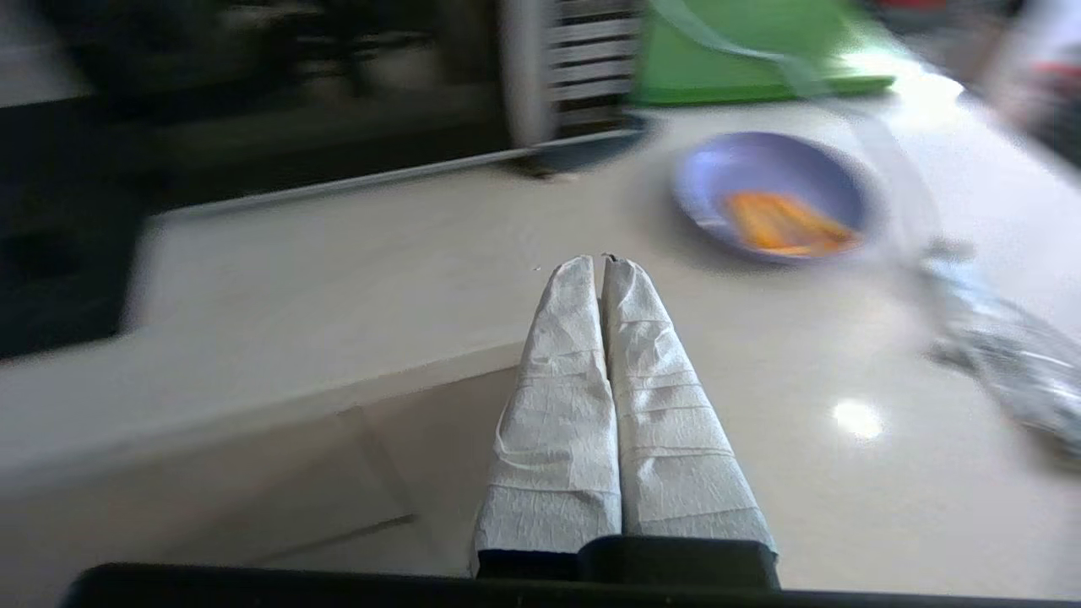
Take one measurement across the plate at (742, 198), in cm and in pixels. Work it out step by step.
True size: about 19.5 cm
Endpoints: (676, 198), (867, 198)
Size in the image = 867 - 676 = 191 px
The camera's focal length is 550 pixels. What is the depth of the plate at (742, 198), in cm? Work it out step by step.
Depth = focal length * true size / size in the image = 550 * 19.5 / 191 = 56.2 cm
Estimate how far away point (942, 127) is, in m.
0.65
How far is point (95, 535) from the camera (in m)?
0.46
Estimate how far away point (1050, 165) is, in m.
0.60
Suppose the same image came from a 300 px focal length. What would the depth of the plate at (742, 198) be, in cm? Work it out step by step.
Depth = focal length * true size / size in the image = 300 * 19.5 / 191 = 30.6 cm
